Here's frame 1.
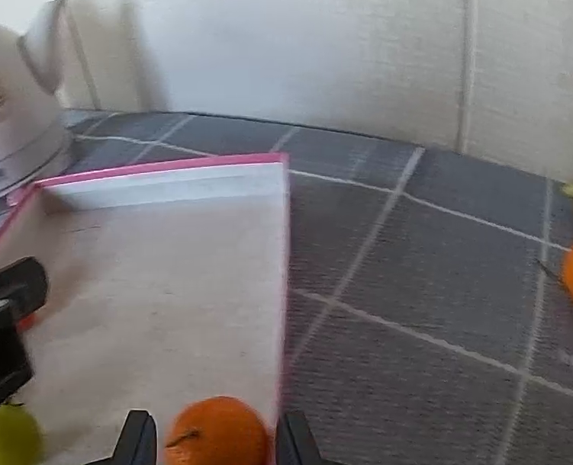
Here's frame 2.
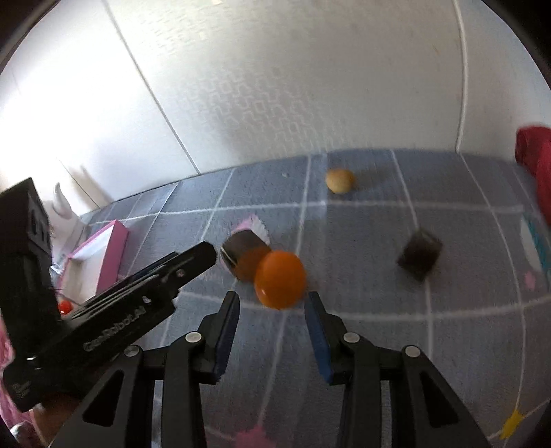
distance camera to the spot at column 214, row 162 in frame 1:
307 millimetres.
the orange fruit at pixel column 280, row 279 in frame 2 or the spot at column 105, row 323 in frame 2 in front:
The spot at column 105, row 323 in frame 2.
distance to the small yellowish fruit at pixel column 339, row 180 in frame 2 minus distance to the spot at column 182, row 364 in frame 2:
126 millimetres.
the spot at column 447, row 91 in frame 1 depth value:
336 millimetres.
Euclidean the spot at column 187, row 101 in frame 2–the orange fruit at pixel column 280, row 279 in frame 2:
250 millimetres.
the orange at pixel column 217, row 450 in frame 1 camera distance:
142 millimetres.
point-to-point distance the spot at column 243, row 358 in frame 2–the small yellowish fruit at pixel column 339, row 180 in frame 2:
173 millimetres.
